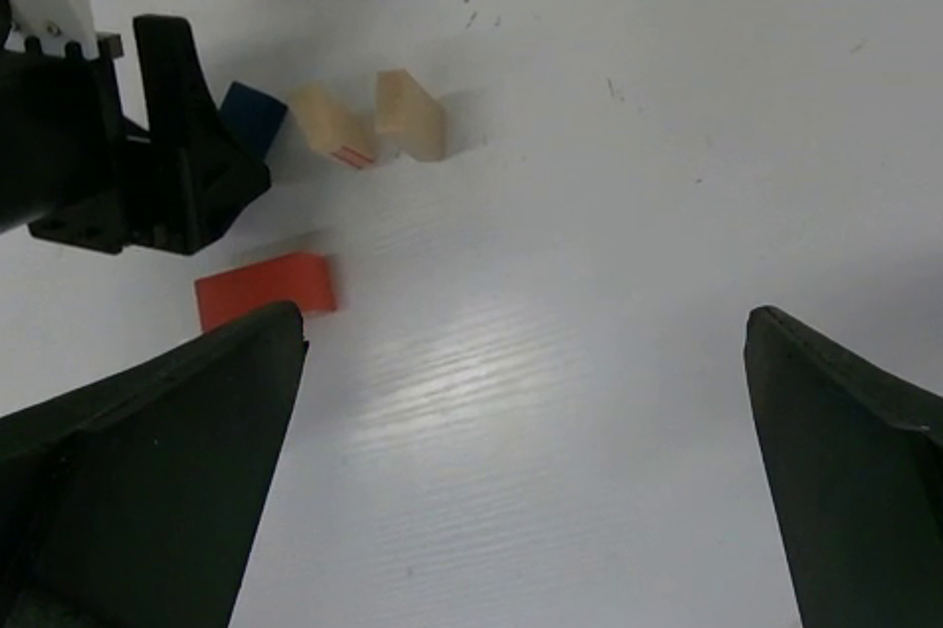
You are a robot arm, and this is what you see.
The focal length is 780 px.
Relative to the gripper in the camera image, which side does the orange-red block at (298, 278) occupy, right or left?
Left.

If this photo were cropped to just its right half, would most of the small blue block at (252, 115) survive the crop?
No.

